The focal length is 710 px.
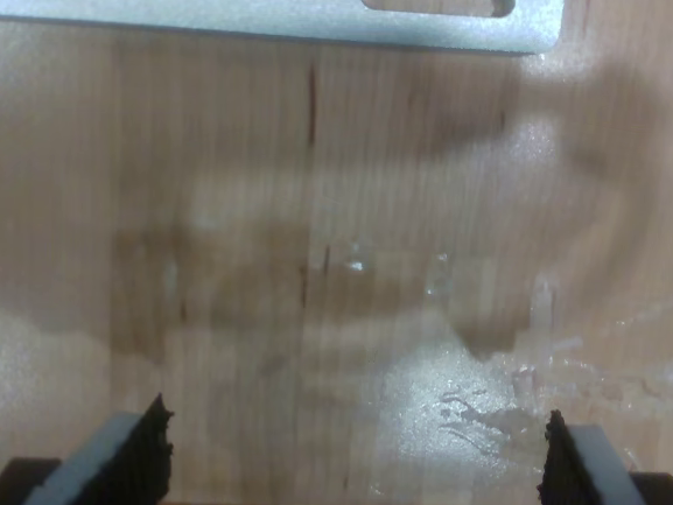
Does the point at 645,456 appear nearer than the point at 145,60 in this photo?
No

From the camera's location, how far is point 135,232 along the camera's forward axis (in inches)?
5.98

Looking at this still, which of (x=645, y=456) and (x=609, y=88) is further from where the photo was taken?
(x=645, y=456)

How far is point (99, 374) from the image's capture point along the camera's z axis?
160 millimetres

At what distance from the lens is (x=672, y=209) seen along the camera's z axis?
152 mm

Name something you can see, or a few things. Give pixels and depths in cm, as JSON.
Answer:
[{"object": "slotted metal bracket", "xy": [317, 6], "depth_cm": 13.8}]

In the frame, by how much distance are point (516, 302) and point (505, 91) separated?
0.046 metres

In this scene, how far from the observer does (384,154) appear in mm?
148

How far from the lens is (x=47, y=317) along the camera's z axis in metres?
0.156

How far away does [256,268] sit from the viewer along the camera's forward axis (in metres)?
0.154

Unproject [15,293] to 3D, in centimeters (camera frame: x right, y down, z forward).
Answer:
(-6.9, 0.9, 15.5)

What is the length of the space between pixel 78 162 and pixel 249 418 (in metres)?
0.067

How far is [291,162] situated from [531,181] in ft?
0.167

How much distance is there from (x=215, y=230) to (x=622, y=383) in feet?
0.321

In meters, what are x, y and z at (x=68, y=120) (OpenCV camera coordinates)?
(-0.054, -0.027, 0.146)

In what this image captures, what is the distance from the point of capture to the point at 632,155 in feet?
0.490

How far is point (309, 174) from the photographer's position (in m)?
0.149
